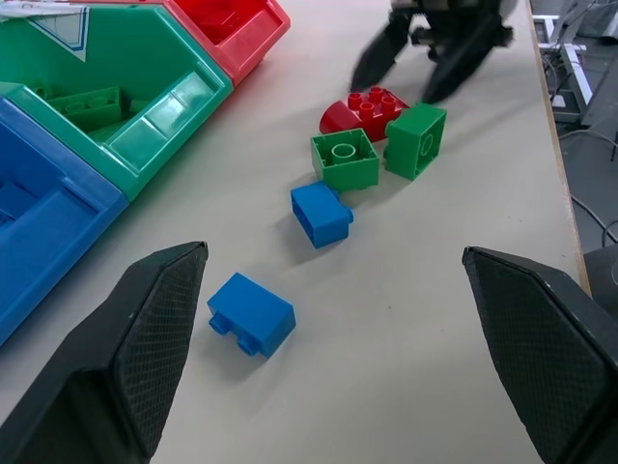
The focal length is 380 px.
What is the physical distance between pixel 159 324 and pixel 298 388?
0.311 ft

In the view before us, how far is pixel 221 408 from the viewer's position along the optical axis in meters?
0.15

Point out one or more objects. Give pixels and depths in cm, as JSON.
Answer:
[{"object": "blue block", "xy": [252, 313], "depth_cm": 15.7}]

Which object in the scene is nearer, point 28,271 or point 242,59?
point 28,271

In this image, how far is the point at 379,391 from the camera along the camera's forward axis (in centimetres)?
14.6

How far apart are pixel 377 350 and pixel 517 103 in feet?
0.72

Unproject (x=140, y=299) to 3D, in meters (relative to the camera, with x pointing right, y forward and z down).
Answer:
(-0.030, 0.067, 0.012)

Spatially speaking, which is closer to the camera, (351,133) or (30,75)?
(351,133)

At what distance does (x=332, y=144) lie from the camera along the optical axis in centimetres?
23.1

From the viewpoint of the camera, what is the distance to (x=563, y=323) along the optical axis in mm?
63

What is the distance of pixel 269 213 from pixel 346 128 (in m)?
0.08

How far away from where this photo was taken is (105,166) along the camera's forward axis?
0.19 m

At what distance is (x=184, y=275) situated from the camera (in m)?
0.09

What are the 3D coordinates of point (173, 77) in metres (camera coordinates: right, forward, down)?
(-0.100, 0.280, -0.115)

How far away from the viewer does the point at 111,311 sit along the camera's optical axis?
0.07 metres

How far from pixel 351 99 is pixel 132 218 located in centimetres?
15.9

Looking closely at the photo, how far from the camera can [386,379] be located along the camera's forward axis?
149 millimetres

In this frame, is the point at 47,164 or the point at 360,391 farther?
the point at 47,164
